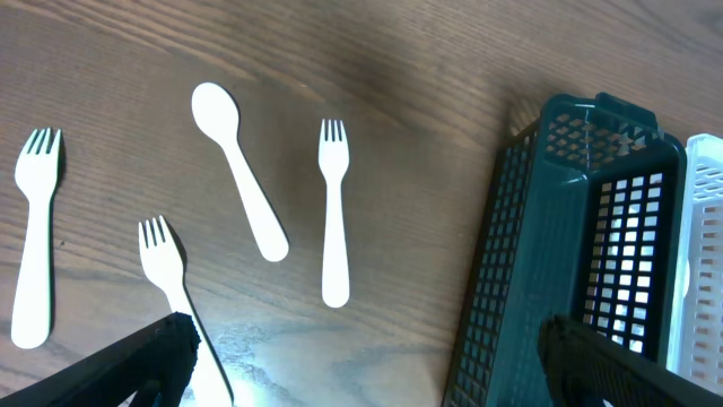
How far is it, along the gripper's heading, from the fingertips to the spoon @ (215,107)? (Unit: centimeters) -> 23.9 centimeters
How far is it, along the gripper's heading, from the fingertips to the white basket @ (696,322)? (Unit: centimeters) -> 19.4 centimeters
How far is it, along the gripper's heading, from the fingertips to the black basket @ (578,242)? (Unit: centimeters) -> 22.8 centimeters
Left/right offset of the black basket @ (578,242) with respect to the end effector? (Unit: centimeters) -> Right: 20.6 centimeters
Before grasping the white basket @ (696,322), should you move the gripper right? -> Yes
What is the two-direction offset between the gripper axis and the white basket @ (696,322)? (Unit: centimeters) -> Right: 31.9 centimeters and down: 18.4 centimeters
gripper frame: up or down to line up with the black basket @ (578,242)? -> Down
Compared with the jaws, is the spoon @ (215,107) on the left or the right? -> Left
